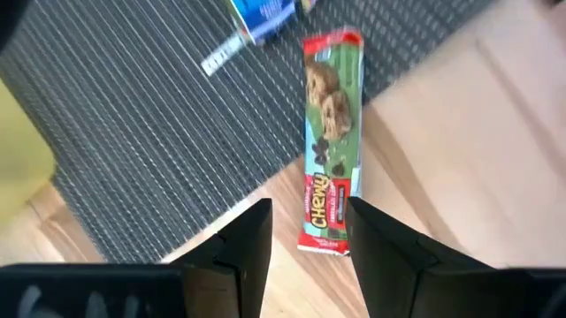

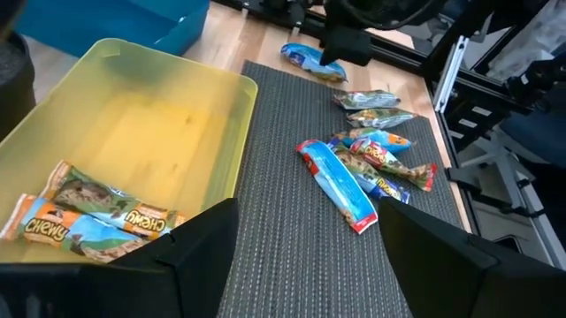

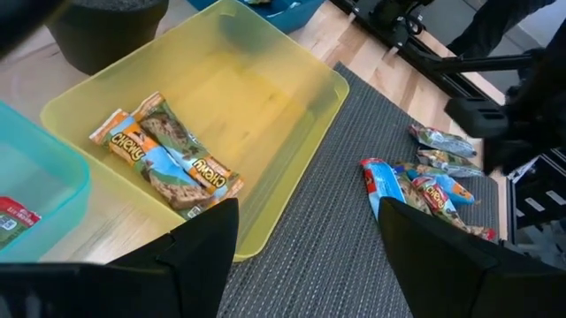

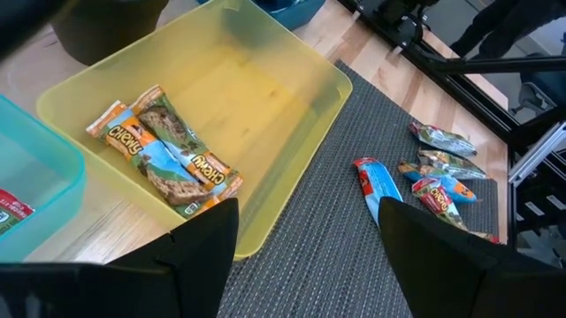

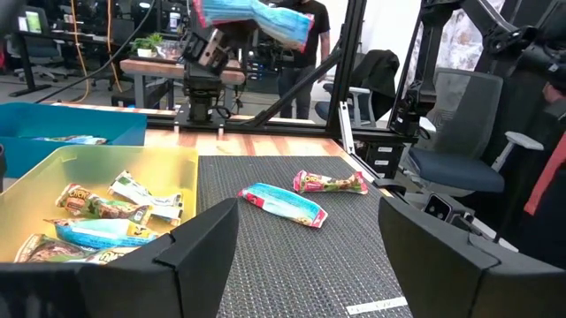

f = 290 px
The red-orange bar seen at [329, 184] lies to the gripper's right.
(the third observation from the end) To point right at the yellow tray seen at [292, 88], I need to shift 0.1 centimetres to the left and 1.6 centimetres up.
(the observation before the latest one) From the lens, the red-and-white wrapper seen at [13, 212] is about 20.3 centimetres away.
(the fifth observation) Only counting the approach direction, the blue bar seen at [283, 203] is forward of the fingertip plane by 28.1 centimetres.
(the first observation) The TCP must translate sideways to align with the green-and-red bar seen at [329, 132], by 1.7 centimetres to the right.
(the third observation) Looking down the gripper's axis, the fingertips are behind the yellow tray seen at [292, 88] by 30.8 centimetres.
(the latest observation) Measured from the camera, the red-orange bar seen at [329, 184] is 49.8 centimetres away.
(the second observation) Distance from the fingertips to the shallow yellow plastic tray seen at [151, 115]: 31.8 centimetres.
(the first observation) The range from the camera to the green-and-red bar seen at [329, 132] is 17.6 centimetres.
